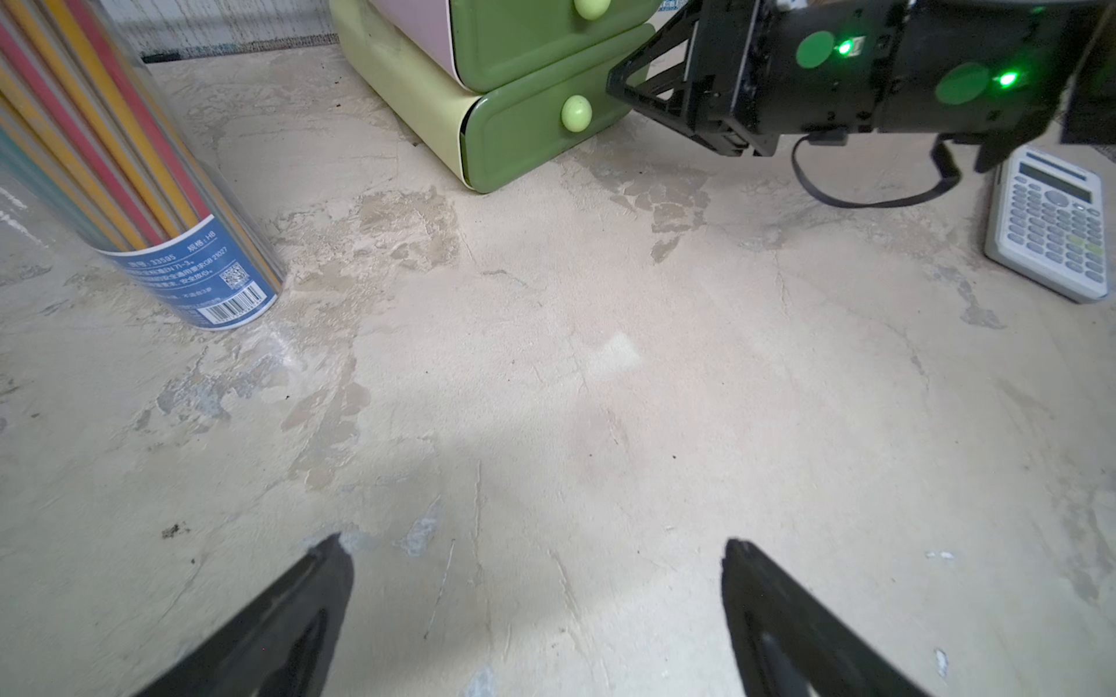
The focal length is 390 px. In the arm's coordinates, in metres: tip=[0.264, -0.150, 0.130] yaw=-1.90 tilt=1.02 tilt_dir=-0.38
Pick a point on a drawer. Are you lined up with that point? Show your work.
Drawer: pixel (490, 39)
Where the gripper would land if lowered straight down: (522, 577)
Error right in the picture ≈ -0.027 m
Error up in the picture ≈ 0.240 m
Picture right, in the arm's axes = (cos(yaw), sin(yaw)) = (cos(-1.90), sin(-1.90)) = (-0.323, -0.946)
Picture up, in the arm's axes = (-sin(yaw), cos(yaw)) = (0.946, -0.323)
Move = error right × picture right + error up × picture up = -0.027 × (-0.323, -0.946) + 0.240 × (0.946, -0.323) = (0.236, -0.052) m
Target = tip + move = (0.264, -0.150) + (0.236, -0.052) = (0.500, -0.202) m
Length of the move = √(0.236² + (-0.052)²) = 0.242 m
Lined up (within 0.02 m)? 0.242 ≥ 0.02, so no
